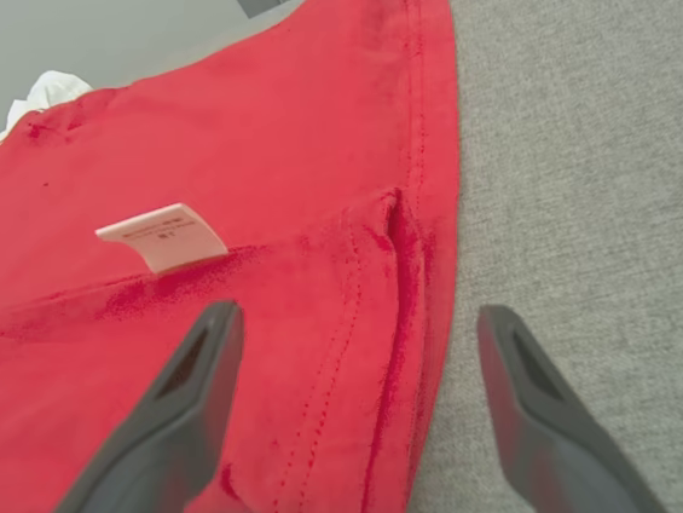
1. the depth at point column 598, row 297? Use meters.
0.145 meters
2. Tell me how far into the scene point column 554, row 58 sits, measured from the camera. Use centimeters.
20.4 centimeters
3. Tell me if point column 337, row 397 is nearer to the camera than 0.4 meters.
yes
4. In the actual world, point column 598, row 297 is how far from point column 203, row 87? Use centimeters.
21.3 centimeters
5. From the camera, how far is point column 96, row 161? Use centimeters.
29.5 centimeters
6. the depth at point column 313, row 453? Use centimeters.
14.1 centimeters
